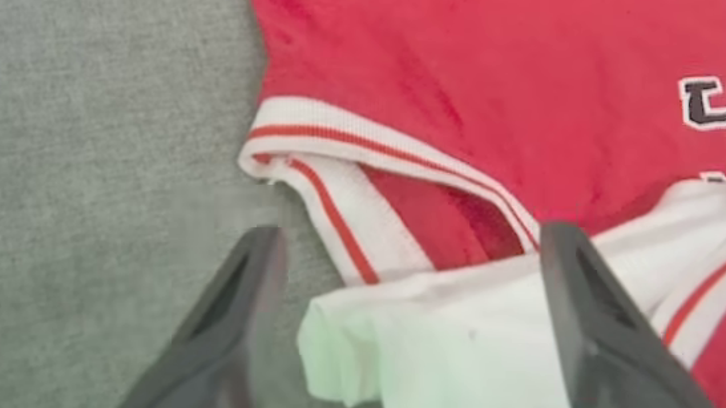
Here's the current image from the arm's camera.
- Estimate the camera's range to the spot at pixel <53, 192>. A rough figure will do.
- 0.19 m
- How far does the camera sit from the spot at pixel <597, 157>? A rough figure will do.
- 0.24 m
- Work out how far the spot at pixel <88, 24> is from the camera's viewpoint. A rough figure will do.
- 0.22 m
- Measure how far the spot at pixel <672, 380> and the spot at pixel <53, 192> are from each other. A rough figure will do.
- 0.17 m
